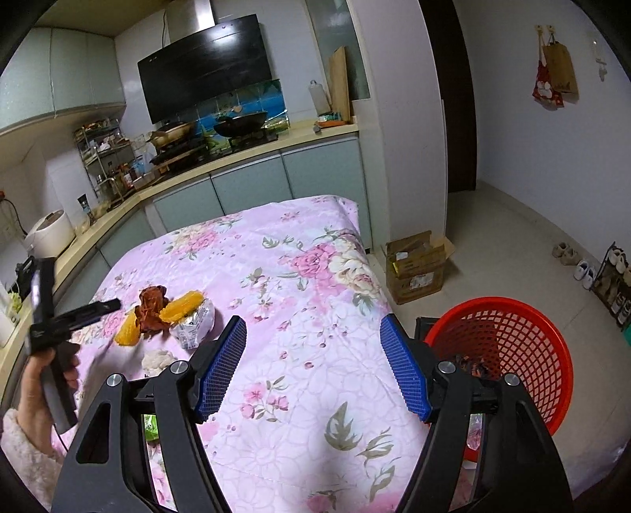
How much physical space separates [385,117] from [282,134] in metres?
0.678

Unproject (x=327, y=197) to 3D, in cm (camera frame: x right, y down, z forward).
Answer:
(3.5, -15.0, 57.2)

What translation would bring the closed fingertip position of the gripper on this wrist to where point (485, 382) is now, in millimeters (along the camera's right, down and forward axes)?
(64, 10, -63)

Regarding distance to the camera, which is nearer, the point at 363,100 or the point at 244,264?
the point at 244,264

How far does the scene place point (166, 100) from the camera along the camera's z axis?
1099 mm

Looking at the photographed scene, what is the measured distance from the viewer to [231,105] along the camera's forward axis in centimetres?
131.8

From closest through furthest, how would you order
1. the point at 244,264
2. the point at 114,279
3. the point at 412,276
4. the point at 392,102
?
the point at 244,264
the point at 114,279
the point at 392,102
the point at 412,276

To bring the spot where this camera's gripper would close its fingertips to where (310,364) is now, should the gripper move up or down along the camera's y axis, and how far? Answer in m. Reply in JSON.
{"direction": "down", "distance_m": 0.068}

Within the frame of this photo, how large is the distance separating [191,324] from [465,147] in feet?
7.814

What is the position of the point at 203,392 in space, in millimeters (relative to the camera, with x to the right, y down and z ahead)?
(-36, 44, 65)

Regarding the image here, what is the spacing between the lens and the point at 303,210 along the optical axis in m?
0.530

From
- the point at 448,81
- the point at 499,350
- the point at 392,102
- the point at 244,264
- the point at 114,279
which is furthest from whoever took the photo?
the point at 448,81

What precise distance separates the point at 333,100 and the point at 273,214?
1.007 m

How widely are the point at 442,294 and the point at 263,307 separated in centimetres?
105.9

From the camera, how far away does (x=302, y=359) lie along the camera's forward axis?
23.2 cm

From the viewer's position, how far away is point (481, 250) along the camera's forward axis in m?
1.253

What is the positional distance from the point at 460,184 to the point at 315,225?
2.112 metres

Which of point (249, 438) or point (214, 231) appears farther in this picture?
point (214, 231)

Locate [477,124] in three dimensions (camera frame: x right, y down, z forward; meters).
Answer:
(1.501, -1.233, 1.582)

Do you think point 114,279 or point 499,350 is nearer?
point 499,350

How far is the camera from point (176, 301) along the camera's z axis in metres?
0.292

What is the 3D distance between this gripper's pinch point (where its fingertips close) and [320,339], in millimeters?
129

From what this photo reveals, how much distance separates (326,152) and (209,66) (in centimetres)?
97.8

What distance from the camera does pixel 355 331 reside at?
0.816 feet

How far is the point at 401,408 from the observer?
0.171m

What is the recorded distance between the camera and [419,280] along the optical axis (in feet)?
3.407

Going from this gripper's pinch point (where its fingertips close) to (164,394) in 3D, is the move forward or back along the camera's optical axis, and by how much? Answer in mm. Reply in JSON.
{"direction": "back", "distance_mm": 71}
